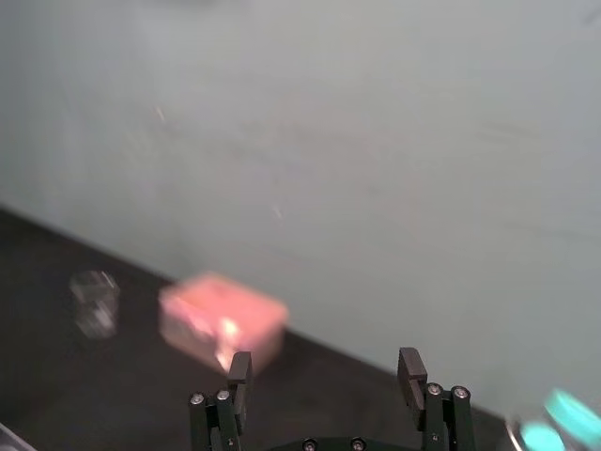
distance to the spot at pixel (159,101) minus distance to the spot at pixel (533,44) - 11.2in
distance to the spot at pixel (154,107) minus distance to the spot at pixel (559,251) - 9.8in
